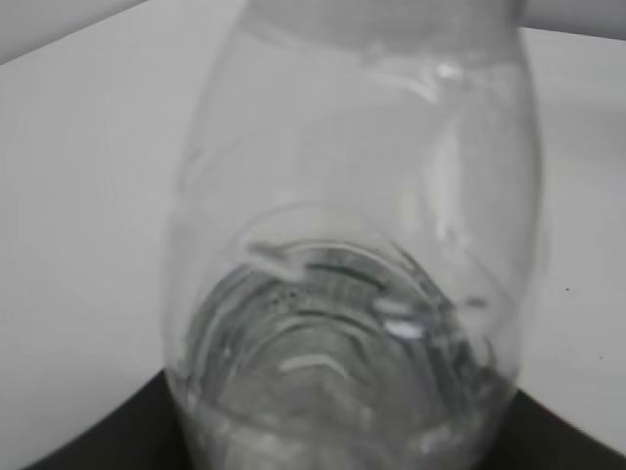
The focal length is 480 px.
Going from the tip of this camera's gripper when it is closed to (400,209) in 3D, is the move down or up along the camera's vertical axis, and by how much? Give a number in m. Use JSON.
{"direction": "up", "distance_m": 0.041}

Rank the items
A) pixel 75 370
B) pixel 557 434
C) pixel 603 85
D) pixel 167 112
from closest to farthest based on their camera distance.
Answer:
pixel 557 434 < pixel 75 370 < pixel 167 112 < pixel 603 85

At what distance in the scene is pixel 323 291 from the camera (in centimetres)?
22.1

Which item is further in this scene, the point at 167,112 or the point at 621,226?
the point at 167,112

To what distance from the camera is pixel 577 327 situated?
22.3 cm

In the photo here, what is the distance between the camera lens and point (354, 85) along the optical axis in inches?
15.79

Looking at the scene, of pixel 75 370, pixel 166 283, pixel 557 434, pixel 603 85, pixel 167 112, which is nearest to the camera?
pixel 557 434

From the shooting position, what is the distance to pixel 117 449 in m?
0.07

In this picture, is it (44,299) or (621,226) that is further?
(621,226)

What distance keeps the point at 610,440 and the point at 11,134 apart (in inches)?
14.88

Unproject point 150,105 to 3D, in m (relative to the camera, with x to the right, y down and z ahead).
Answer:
(-0.127, -0.089, 0.377)

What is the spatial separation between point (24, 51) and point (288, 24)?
0.24 m

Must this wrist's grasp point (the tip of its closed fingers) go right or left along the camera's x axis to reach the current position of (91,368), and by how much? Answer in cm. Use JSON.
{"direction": "left", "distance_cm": 9.2}

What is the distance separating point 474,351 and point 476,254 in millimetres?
65

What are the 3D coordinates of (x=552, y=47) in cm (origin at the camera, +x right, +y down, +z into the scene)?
(25.5, -18.3, 51.9)

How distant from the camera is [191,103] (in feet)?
1.25

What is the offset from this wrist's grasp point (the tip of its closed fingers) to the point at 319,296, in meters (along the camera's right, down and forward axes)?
(0.000, 0.000, 0.098)

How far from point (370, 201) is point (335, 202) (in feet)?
0.07

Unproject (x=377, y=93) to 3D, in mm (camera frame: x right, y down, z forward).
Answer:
(52, -103, 395)

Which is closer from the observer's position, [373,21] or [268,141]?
[268,141]

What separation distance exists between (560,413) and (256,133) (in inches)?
9.52

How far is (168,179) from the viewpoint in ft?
0.99

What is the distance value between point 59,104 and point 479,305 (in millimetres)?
331

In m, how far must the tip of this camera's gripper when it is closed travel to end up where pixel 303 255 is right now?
0.12

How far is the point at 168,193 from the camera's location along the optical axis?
29.1 cm

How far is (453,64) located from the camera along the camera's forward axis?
0.44 metres

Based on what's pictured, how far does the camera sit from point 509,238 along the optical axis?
27.3 cm
